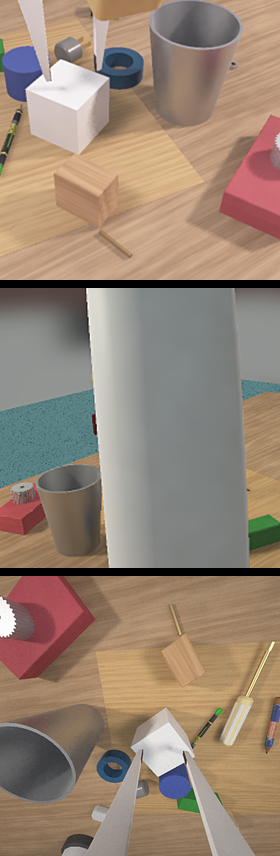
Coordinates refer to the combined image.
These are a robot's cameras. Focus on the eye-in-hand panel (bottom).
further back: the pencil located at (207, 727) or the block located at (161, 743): pencil
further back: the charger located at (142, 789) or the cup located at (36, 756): charger
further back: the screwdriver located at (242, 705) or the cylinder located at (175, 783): cylinder
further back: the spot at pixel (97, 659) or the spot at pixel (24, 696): spot at pixel (24, 696)
